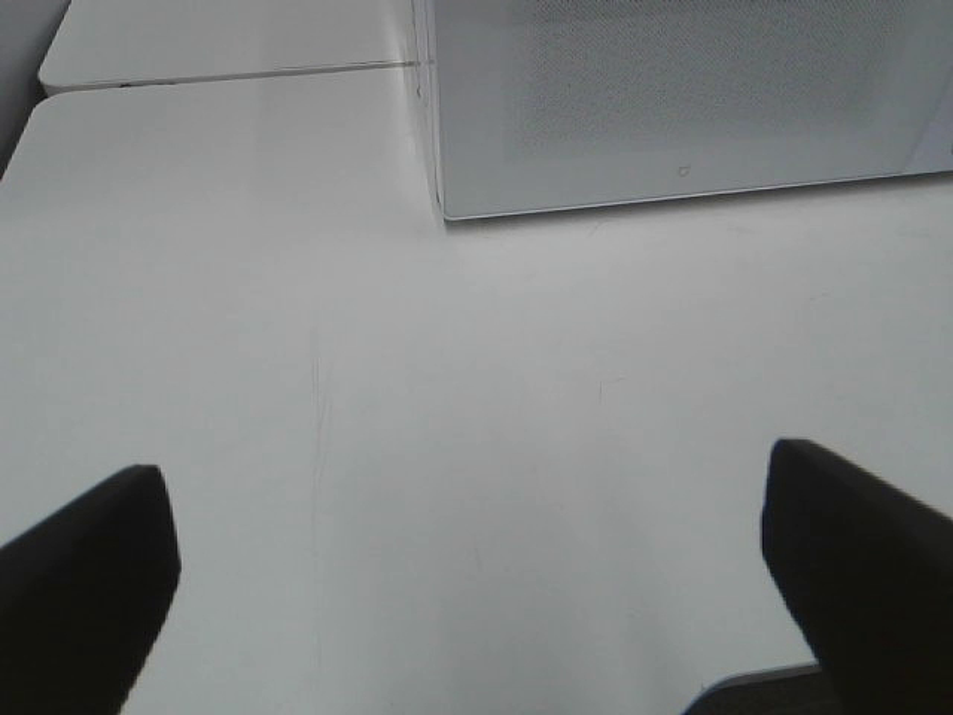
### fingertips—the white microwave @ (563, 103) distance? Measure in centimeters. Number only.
39.2

